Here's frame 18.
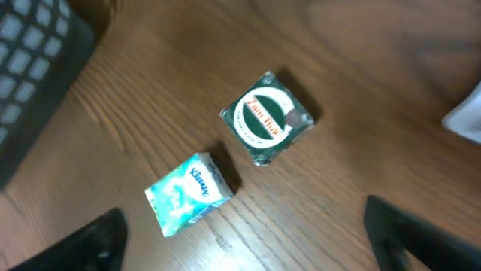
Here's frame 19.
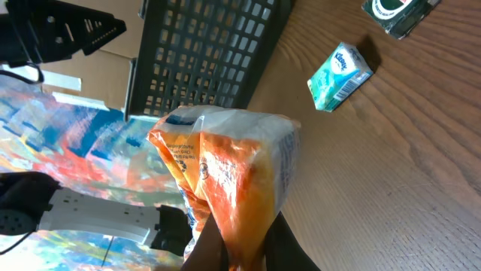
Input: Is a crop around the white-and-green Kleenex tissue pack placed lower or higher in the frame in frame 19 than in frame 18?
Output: higher
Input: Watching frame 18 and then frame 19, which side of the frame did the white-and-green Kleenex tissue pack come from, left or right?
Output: left
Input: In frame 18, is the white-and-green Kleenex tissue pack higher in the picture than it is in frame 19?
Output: no
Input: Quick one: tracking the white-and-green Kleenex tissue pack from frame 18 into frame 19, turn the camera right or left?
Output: right
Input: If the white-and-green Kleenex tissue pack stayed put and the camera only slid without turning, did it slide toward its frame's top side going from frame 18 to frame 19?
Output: no
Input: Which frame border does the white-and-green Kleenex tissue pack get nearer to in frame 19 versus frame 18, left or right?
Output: right
